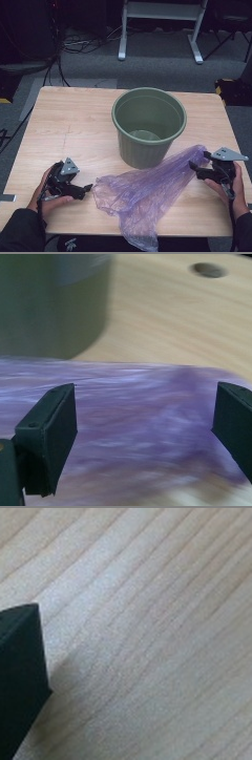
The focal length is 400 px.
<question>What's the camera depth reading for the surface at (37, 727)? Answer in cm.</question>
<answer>10.3</answer>
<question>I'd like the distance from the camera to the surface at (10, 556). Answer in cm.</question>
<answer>12.4</answer>
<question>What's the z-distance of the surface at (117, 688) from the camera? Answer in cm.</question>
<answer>10.5</answer>
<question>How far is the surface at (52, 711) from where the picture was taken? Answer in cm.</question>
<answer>10.4</answer>
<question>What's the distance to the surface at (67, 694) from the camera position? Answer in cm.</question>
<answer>10.6</answer>
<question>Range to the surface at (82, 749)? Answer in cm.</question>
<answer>10.0</answer>
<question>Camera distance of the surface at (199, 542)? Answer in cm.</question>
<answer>12.0</answer>
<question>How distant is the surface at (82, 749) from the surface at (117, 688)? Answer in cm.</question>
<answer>1.7</answer>
